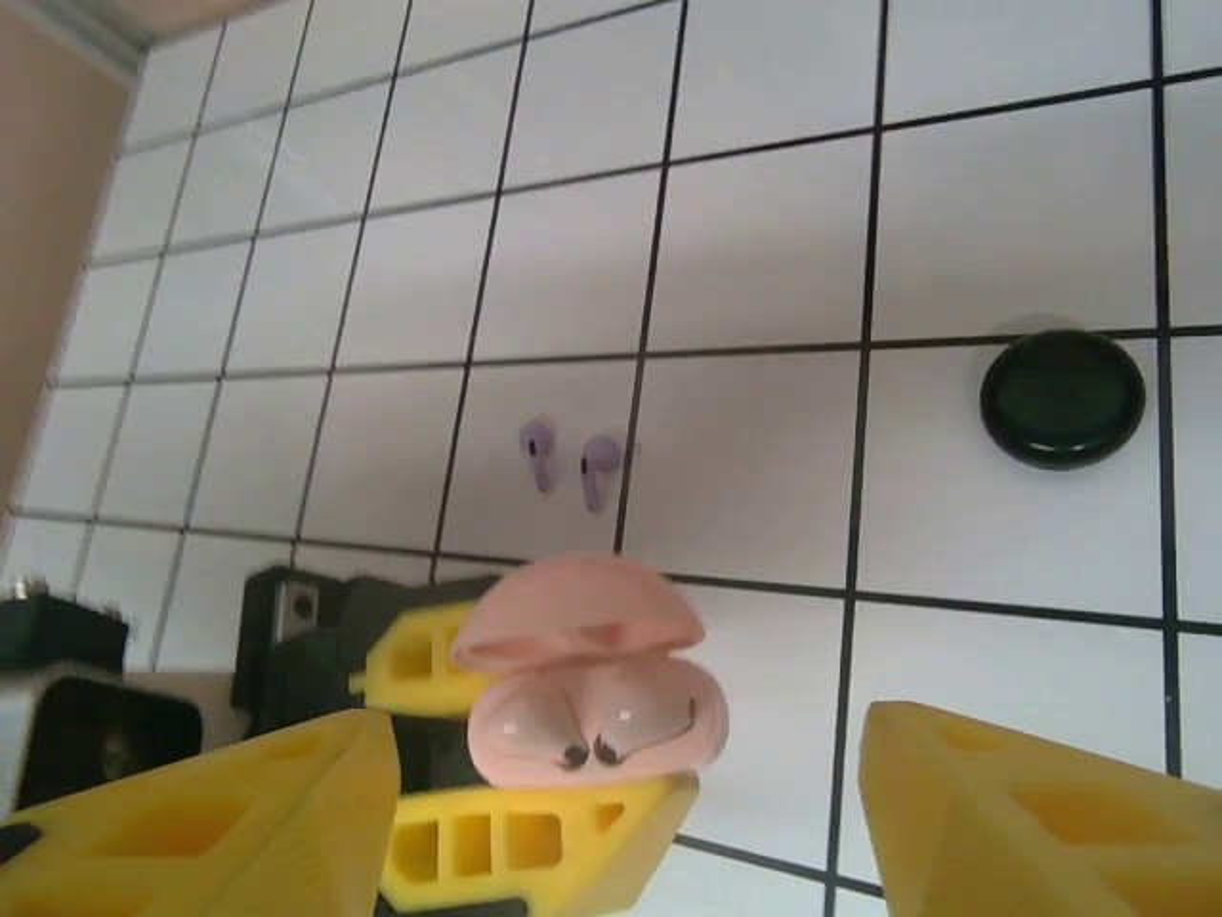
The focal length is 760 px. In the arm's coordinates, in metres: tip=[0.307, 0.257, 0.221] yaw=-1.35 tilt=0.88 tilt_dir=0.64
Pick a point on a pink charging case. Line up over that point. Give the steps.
Pink charging case: at (592, 705)
Spot straight below the gripper: (742, 735)
Offset right in the picture ≈ -0.023 m
Offset up in the picture ≈ 0.005 m
Picture right, in the arm's axes = (cos(yaw), sin(yaw)) = (cos(-1.35), sin(-1.35)) = (0.219, -0.976)
Picture up, in the arm's axes = (-sin(yaw), cos(yaw)) = (0.976, 0.219)
Move = offset right · picture right + offset up · picture up = -0.023 · (0.219, -0.976) + 0.005 · (0.976, 0.219) = (0.000, 0.024) m
New position = tip + move = (0.307, 0.257) + (0.000, 0.024) = (0.307, 0.281) m
Length of the move = √(0.000² + 0.024²) = 0.024 m
Lined up already (within 0.02 m)? 0.024 ≥ 0.02, so no
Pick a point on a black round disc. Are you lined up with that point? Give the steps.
Black round disc: at (1062, 392)
Spot straight below the gripper: (742, 735)
Offset right in the picture ≈ 0.075 m
Offset up in the picture ≈ 0.105 m
Picture right, in the arm's axes = (cos(yaw), sin(yaw)) = (cos(-1.35), sin(-1.35)) = (0.219, -0.976)
Picture up, in the arm's axes = (-sin(yaw), cos(yaw)) = (0.976, 0.219)
Move = offset right · picture right + offset up · picture up = 0.075 · (0.219, -0.976) + 0.105 · (0.976, 0.219) = (0.119, -0.050) m
New position = tip + move = (0.307, 0.257) + (0.119, -0.050) = (0.426, 0.207) m
Length of the move = √(0.119² + (-0.050)²) = 0.129 m
Lined up (within 0.02 m)? 0.129 ≥ 0.02, so no
